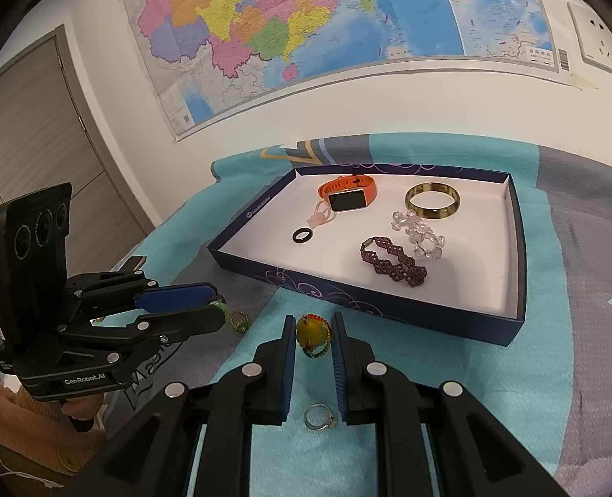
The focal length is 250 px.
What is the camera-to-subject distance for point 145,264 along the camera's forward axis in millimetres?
383

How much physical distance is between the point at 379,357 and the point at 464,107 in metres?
0.322

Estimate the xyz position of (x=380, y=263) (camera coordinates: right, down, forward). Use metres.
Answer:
(0.063, 0.012, 0.207)

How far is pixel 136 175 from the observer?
1119 mm

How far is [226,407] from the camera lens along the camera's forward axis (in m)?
0.059

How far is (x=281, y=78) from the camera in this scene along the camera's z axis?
0.368 m

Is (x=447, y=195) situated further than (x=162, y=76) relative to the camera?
No

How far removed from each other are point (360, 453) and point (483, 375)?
3.41 inches

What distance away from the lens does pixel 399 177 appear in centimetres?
28.3

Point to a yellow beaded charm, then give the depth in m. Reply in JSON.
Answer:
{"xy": [312, 332], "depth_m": 0.119}

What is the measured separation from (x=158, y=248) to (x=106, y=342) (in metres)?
0.360

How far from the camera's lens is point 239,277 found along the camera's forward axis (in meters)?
0.262

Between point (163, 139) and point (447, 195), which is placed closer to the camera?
point (447, 195)

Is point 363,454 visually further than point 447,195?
No

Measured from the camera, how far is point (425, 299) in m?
0.167

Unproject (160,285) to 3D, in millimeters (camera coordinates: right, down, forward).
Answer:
(-205, 49, 308)

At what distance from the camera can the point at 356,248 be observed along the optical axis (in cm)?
23.3

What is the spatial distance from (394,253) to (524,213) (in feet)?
0.513
